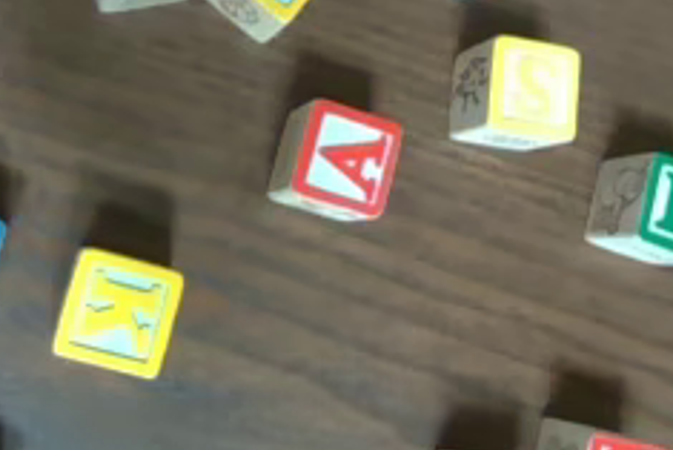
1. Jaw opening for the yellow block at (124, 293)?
2.9 centimeters
